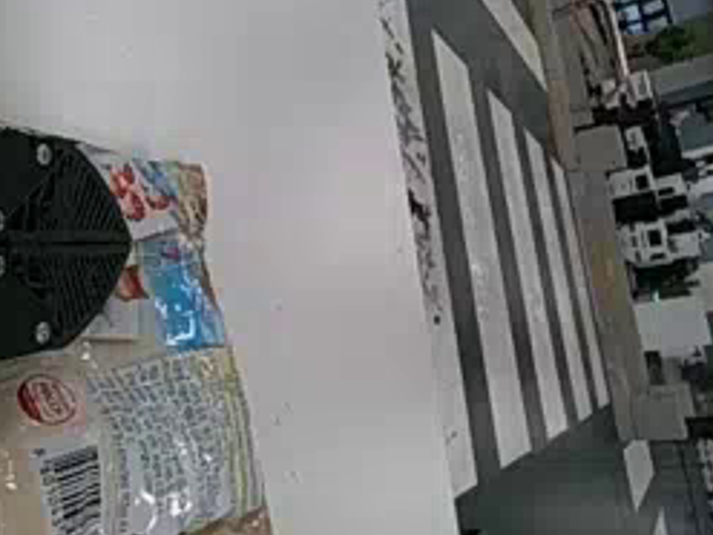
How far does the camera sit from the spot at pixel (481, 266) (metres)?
about 3.285 metres
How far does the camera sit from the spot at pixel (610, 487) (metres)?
about 5.162 metres
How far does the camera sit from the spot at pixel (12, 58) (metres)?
about 0.234 metres
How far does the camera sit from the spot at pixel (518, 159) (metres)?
about 4.569 metres
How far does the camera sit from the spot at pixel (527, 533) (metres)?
about 3.108 metres
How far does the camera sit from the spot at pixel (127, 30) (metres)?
about 0.291 metres
